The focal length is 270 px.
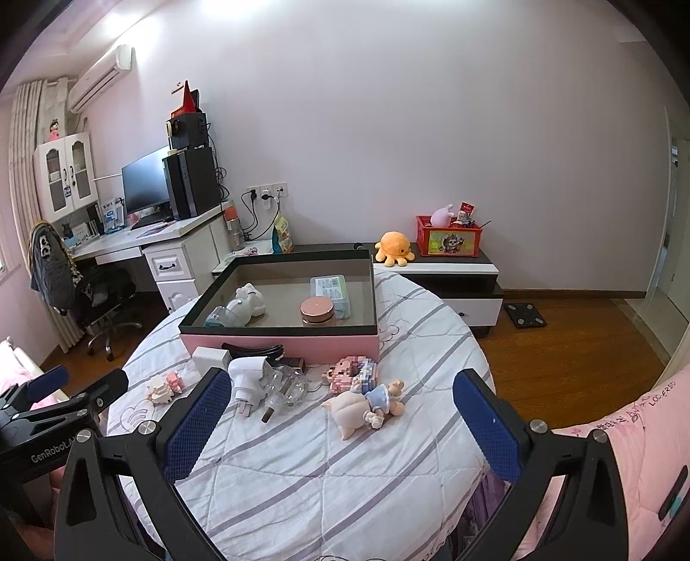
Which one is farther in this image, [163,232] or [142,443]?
[163,232]

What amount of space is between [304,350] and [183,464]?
0.27 metres

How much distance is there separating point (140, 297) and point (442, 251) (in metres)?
2.51

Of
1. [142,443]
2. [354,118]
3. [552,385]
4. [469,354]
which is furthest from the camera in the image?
[354,118]

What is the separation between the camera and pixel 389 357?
0.33 meters

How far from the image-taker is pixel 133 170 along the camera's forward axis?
1222mm

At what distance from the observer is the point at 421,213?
1.41 m

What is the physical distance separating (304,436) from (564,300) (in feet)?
7.20

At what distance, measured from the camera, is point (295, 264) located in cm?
52.0

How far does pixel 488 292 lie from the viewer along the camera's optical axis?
1194 mm

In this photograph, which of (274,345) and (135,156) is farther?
(135,156)

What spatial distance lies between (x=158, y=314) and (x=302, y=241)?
1.32 m

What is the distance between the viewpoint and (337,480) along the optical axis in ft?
0.66

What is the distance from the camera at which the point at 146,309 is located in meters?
1.84

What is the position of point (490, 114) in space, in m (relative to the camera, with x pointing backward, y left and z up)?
(-1.046, -0.836, 1.010)

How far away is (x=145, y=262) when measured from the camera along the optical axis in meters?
1.80

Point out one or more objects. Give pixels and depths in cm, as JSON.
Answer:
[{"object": "table", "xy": [345, 475], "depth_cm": 20.5}, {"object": "box", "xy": [280, 341], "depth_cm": 32.1}, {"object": "doll", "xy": [367, 406], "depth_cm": 24.4}]

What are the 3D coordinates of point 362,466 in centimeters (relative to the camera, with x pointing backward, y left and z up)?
(-21.1, -2.1, -15.9)
